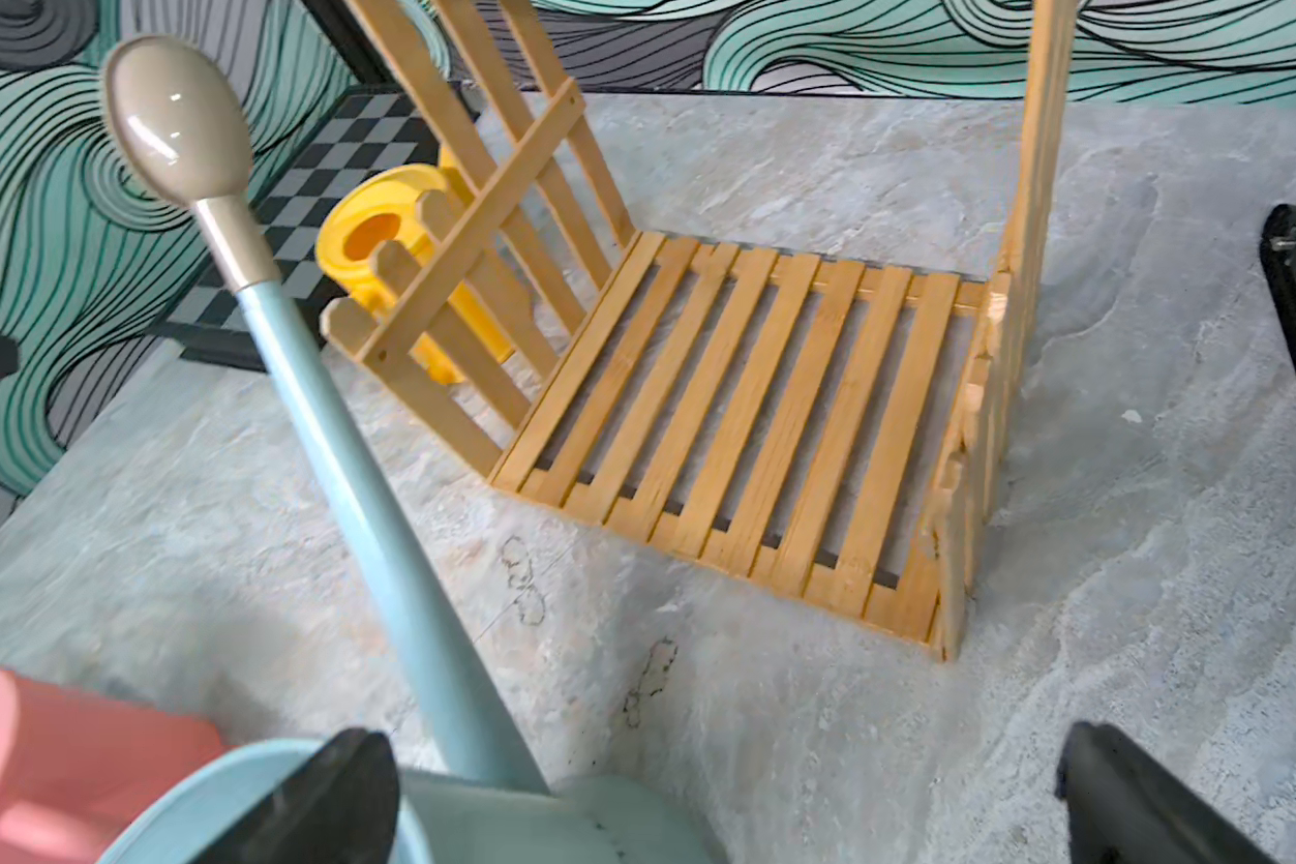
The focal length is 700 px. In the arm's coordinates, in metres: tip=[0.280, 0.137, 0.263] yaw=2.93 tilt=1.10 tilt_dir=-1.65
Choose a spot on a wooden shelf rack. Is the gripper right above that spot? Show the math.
Wooden shelf rack: at (712, 405)
Spot straight below the gripper: (870, 857)
Error right in the picture ≈ -0.070 m
Error up in the picture ≈ 0.222 m
Picture right, in the arm's axes = (cos(yaw), sin(yaw)) = (cos(2.93), sin(2.93)) = (-0.978, 0.210)
Picture up, in the arm's axes = (-sin(yaw), cos(yaw)) = (-0.210, -0.978)
Move = error right × picture right + error up × picture up = -0.070 × (-0.978, 0.210) + 0.222 × (-0.210, -0.978) = (0.022, -0.232) m
New position = tip + move = (0.280, 0.137) + (0.022, -0.232) = (0.302, -0.095) m
Distance to move = √(0.022² + (-0.232)²) = 0.233 m
Lined up (within 0.02 m)? 0.233 ≥ 0.02, so no
